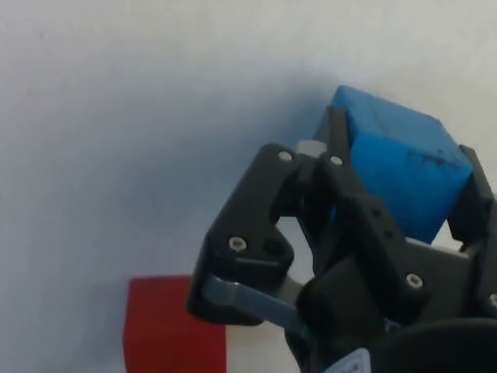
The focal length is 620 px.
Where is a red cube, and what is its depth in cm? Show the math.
Position in the image: (174, 337)
Endpoints: (122, 341), (225, 338)
Size in pixels = √((225 − 122)² + (341 − 338)²) = 103 px
Actual size ≈ 4.8 cm
Depth = focal length × actual size ÷ size in pixels = 620 × 4.8 ÷ 103 = 28.9 cm
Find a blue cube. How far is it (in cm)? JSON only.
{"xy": [401, 170], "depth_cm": 21.2}
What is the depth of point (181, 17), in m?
0.268
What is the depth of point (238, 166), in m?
0.311
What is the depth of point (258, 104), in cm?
29.5
